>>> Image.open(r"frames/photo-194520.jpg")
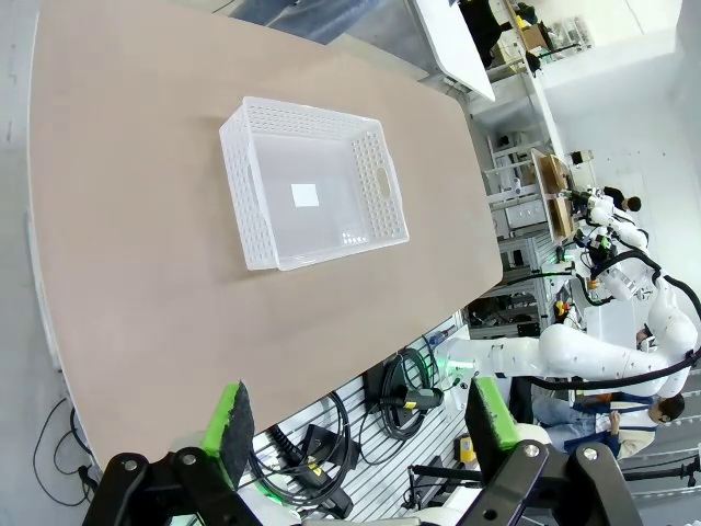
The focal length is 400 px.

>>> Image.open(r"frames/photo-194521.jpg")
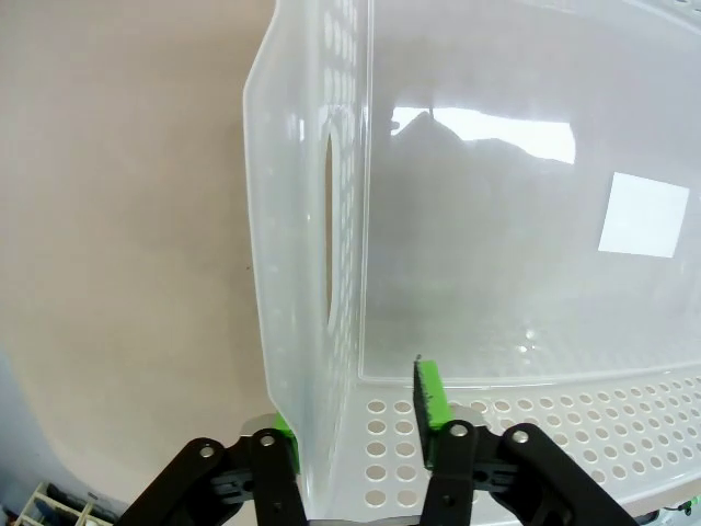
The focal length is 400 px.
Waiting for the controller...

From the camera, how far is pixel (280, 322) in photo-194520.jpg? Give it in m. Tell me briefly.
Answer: It's 0.515 meters away.
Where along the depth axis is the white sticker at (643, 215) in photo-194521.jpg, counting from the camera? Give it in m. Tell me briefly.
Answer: Estimated at 0.137 meters.
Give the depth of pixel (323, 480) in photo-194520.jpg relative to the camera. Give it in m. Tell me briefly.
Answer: Approximately 0.653 meters.
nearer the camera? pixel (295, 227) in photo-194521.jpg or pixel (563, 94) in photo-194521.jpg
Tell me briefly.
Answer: That would be pixel (295, 227) in photo-194521.jpg.
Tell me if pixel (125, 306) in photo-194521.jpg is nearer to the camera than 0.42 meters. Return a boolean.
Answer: true
